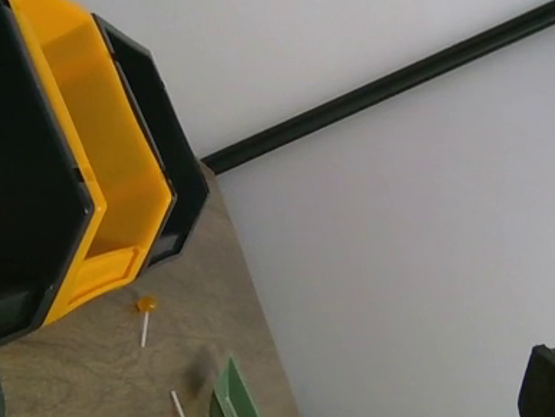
Between the spot at pixel (x=46, y=134) and the spot at pixel (x=232, y=222), the one lying at greater depth is the spot at pixel (x=232, y=222).
Weighing the spot at pixel (x=301, y=197) against the spot at pixel (x=101, y=317) for camera distance, the nearer is the spot at pixel (x=101, y=317).
The z-distance from the camera to the spot at pixel (x=552, y=409) is 3.5 inches.
The distance of the spot at pixel (x=46, y=134) from the spot at pixel (x=301, y=197) is about 27.7 inches.
From the lens, the spot at pixel (x=304, y=229) is about 36.4 inches away.
The distance from the camera to the spot at pixel (x=493, y=358) is 32.3 inches.
